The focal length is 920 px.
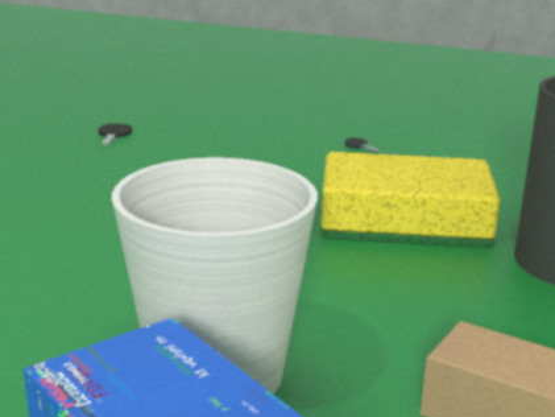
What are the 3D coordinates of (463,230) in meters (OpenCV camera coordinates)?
(0.120, 0.014, 0.594)

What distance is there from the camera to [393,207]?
1.943ft

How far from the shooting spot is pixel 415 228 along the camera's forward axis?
23.49 inches

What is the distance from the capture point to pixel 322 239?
606 mm

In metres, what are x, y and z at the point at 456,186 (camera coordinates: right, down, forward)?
(0.117, -0.014, 0.601)

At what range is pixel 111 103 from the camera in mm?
871

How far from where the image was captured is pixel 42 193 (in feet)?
2.189

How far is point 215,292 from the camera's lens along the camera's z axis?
0.390 metres

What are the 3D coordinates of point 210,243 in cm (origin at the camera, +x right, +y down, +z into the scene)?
(-2.7, 1.4, 37.8)

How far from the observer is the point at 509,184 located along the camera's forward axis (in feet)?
2.313

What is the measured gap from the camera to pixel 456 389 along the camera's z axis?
0.411 meters

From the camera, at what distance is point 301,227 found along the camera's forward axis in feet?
1.308
